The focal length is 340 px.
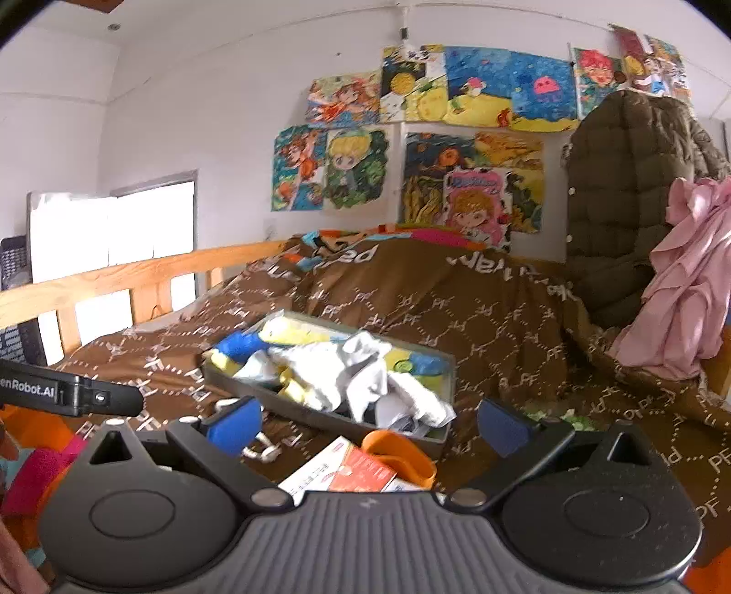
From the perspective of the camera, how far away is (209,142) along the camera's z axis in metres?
1.377

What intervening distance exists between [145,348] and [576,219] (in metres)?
1.030

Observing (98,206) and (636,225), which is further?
(98,206)

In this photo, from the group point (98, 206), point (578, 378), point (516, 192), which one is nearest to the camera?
point (578, 378)

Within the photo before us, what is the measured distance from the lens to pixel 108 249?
1.714 m

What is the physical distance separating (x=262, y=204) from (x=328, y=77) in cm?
62.5

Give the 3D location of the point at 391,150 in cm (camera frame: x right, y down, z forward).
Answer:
(8.0, -62.3, 116.1)

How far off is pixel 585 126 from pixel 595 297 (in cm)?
48.9

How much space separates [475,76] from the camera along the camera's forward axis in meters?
0.992

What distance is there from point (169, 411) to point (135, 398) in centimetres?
23.0

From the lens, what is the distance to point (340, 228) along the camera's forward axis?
1.292 meters

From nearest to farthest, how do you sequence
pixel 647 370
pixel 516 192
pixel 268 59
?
pixel 647 370 → pixel 516 192 → pixel 268 59

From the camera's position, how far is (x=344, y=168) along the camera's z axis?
1229 mm

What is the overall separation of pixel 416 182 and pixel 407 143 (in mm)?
156

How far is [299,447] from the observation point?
15.44 inches

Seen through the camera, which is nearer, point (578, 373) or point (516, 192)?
point (578, 373)

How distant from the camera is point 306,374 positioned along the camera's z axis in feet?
1.361

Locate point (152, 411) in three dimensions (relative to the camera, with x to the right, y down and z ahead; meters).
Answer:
(-0.257, 0.112, 0.328)

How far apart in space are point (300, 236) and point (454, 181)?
1.947 feet

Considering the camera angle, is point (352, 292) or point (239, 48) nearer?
point (352, 292)

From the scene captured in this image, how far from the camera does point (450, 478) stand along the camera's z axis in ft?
1.150

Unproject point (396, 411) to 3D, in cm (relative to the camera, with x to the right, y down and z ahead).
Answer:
(3.3, 11.8, 40.9)

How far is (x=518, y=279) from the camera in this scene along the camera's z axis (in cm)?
73.0
